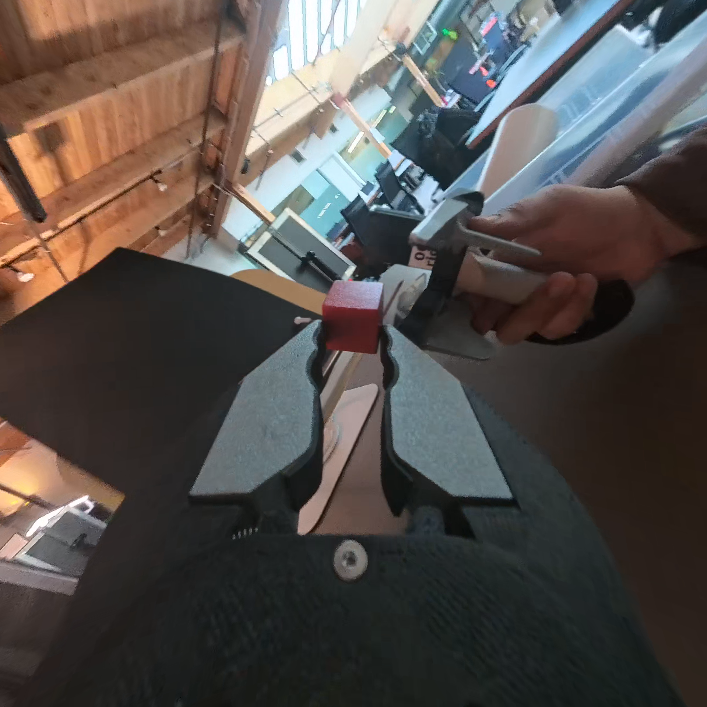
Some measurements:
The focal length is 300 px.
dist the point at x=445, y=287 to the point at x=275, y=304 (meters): 0.273
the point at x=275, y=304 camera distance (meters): 0.426
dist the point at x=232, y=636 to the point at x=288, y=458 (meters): 0.033
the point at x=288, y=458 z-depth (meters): 0.071
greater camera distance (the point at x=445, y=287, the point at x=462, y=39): point at x=462, y=39
